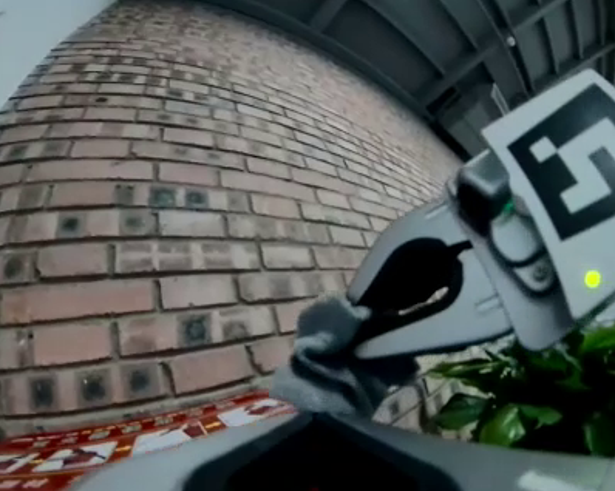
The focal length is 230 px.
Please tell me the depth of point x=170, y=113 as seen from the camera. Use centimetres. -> About 49.8 cm from the camera.
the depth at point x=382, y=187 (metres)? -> 0.866 m.
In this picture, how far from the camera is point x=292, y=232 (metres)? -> It's about 0.505 m away.
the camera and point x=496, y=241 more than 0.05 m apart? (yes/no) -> yes
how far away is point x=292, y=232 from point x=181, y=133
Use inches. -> Best guess: 13.3 in.
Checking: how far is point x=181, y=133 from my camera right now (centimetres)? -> It's about 48.2 cm away.
